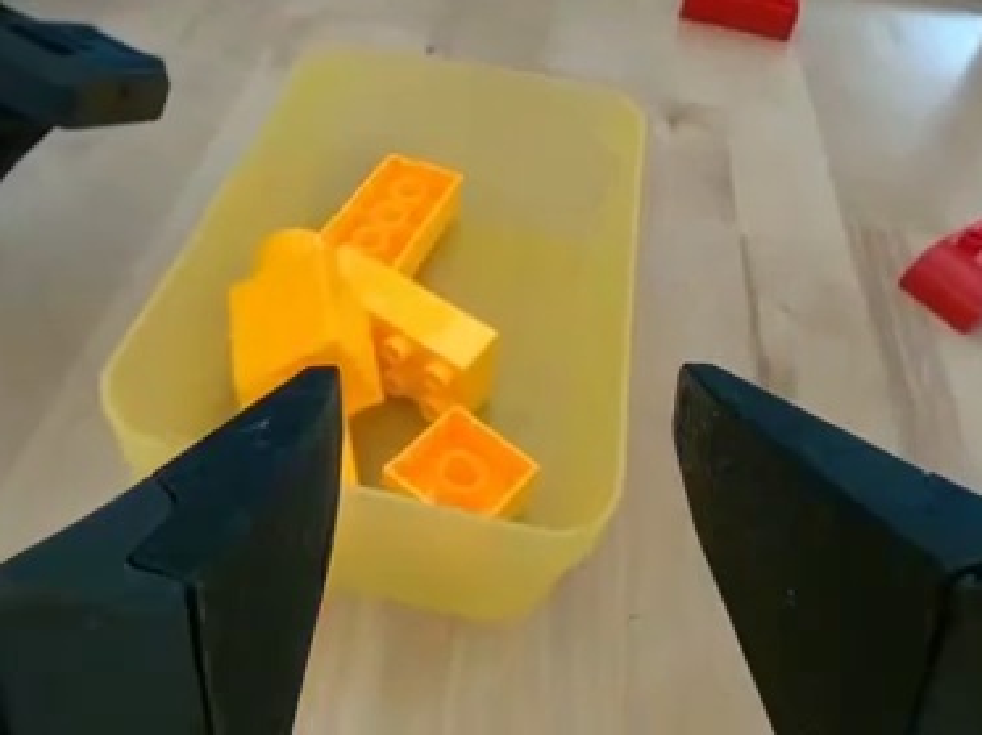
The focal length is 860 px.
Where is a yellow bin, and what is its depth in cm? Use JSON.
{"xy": [538, 133], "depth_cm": 32.1}
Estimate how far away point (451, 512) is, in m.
0.185
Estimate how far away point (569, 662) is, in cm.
22.5
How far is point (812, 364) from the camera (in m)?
0.306
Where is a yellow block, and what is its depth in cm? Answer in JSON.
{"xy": [398, 212], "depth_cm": 31.8}
